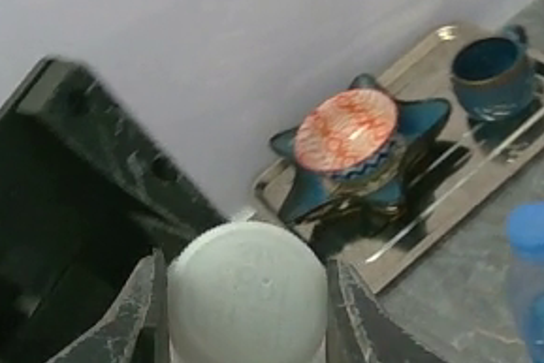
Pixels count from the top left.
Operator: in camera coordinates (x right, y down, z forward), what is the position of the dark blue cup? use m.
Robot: (0.242, -0.113, 0.785)
